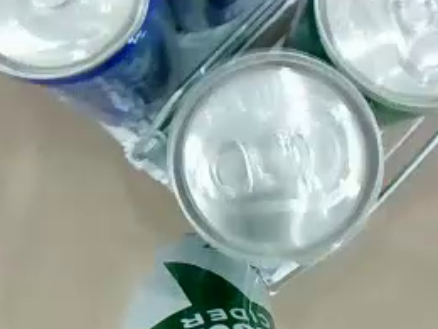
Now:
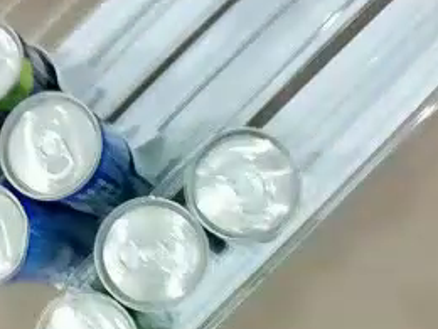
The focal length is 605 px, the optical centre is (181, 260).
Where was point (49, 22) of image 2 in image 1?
out of view
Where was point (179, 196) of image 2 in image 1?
[298, 2]
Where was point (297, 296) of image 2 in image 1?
out of view
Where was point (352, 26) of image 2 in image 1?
out of view
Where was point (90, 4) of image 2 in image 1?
out of view
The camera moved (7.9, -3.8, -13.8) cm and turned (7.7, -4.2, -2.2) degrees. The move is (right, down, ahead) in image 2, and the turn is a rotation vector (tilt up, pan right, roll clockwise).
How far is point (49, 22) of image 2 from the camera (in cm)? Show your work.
Match in image 1: out of view, so can't triangulate
Depth: about 42.6 cm
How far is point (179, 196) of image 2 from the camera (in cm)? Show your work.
Match in image 1: (298, 2)
Lens distortion: too large to triangulate
Depth: about 40.7 cm
